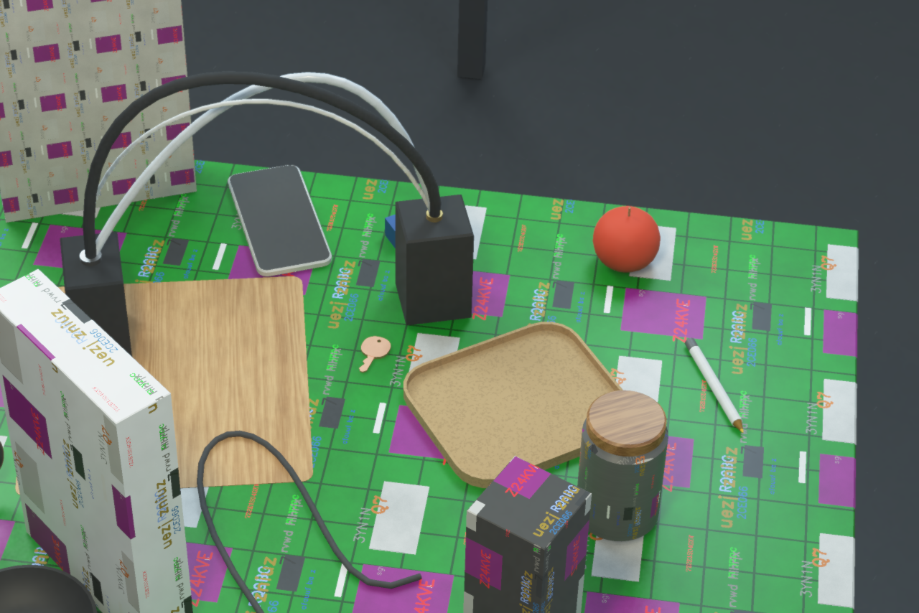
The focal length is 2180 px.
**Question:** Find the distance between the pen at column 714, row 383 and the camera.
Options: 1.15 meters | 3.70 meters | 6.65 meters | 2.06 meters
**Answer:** 2.06 meters

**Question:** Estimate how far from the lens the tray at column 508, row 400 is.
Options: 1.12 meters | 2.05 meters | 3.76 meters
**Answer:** 2.05 meters

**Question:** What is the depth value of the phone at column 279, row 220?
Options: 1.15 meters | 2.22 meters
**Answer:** 2.22 meters

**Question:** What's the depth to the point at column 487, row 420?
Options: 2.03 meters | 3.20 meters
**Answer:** 2.03 meters

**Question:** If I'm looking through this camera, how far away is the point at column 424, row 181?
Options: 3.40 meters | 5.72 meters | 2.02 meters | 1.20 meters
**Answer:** 2.02 meters

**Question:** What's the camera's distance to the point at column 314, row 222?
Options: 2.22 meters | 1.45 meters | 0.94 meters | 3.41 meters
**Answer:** 2.22 meters

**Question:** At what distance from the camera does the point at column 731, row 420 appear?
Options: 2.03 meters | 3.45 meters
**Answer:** 2.03 meters

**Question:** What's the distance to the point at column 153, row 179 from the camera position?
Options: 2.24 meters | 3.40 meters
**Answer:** 2.24 meters

